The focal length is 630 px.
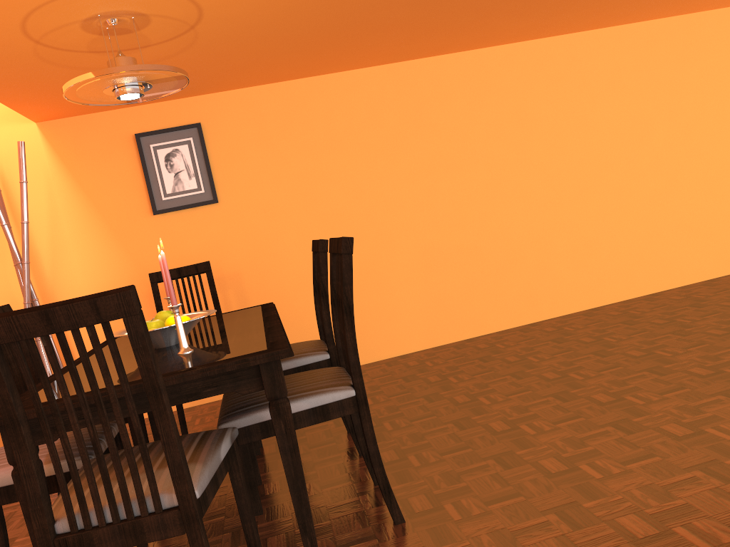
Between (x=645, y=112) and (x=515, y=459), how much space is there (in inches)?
115

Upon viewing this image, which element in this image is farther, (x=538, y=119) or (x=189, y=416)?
(x=538, y=119)

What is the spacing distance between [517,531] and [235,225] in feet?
8.23

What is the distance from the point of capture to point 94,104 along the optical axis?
7.83ft

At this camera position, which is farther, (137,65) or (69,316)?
(137,65)

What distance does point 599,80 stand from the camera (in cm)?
397

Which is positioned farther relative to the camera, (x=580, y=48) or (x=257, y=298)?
(x=580, y=48)

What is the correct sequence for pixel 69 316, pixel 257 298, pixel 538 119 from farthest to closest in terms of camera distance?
1. pixel 538 119
2. pixel 257 298
3. pixel 69 316

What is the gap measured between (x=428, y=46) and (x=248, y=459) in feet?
8.27

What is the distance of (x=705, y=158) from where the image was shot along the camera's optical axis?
13.5ft

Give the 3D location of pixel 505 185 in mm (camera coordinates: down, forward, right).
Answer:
(-541, 3888, 866)

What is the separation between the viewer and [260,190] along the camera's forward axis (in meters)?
3.63

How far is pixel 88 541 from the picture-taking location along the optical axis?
45.8 inches

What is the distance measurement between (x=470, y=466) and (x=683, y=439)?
64 cm

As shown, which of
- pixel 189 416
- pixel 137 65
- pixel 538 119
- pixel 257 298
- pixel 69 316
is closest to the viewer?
pixel 69 316

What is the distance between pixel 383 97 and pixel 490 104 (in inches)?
26.3

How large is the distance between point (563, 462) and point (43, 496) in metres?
1.41

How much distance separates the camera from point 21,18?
6.84ft

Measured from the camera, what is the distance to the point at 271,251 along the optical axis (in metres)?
3.66

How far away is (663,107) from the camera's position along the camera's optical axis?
4051 millimetres

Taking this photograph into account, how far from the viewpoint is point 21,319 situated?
107cm

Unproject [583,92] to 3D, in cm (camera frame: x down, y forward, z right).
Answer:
(-113, 395, 137)

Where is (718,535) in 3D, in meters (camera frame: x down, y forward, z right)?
(0.57, 1.38, 0.77)
